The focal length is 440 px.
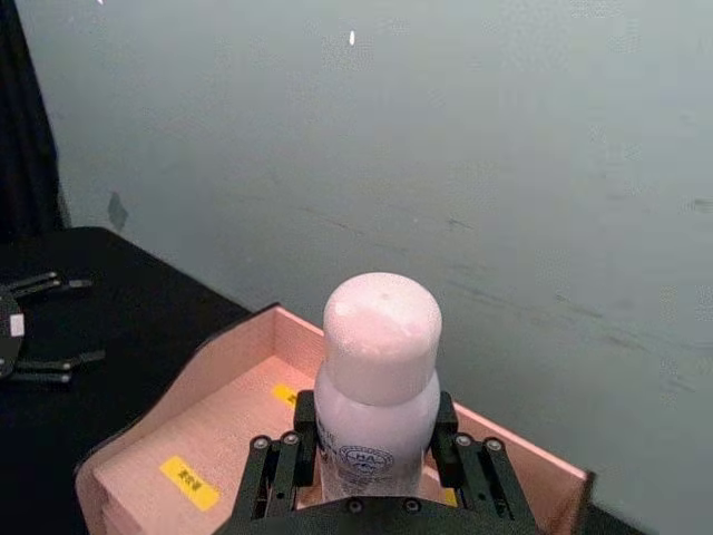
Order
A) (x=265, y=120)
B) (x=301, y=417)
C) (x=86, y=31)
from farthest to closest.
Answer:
(x=86, y=31) → (x=265, y=120) → (x=301, y=417)

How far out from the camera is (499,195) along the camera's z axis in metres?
0.368

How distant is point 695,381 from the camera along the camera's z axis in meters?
0.328

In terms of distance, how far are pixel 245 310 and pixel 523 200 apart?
42.4 centimetres

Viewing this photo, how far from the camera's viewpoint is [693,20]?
0.861ft

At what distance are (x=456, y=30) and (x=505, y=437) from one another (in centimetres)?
30.6

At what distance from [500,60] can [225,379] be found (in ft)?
1.118

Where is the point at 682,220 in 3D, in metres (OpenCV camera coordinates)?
(0.226, -0.033, 0.299)

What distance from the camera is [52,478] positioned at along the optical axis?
37.4 centimetres

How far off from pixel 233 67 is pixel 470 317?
38.0 cm

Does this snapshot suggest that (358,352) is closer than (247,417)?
Yes

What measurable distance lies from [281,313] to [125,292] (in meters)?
0.360

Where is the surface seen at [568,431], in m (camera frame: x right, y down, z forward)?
(0.199, 0.152, 0.403)

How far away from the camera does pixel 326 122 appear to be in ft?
1.465

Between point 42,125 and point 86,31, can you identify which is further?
point 42,125

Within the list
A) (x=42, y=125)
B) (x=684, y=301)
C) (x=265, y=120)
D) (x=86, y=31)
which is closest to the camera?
(x=684, y=301)

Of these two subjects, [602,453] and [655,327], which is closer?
[655,327]

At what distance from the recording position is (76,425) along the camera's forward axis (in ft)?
1.388

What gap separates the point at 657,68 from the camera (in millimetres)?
280

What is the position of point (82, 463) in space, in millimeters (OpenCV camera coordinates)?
(-181, 131, 290)

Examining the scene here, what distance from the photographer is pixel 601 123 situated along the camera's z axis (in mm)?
307

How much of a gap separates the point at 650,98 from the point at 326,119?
277 millimetres

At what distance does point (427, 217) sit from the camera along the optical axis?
1.367 ft
